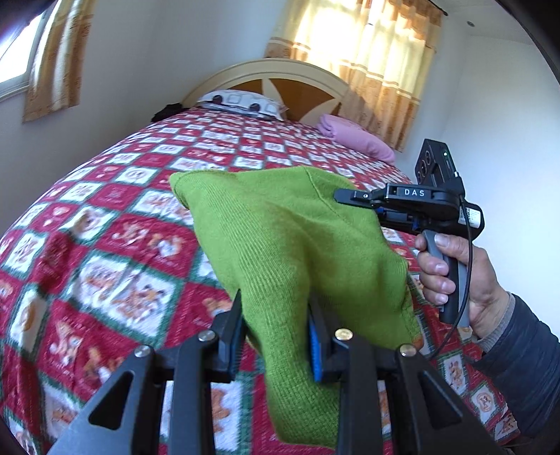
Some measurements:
Input: Please report the distance between the lens and the patterned pillow at (242, 101).
Output: 1309 millimeters
Input: Given the cream headboard at (277, 73) and the green knit garment at (281, 245), return the one closer to the camera.
Output: The green knit garment
Input: If I'm looking through this camera, how far away is the bed at (145, 223)?
Output: 291 millimeters
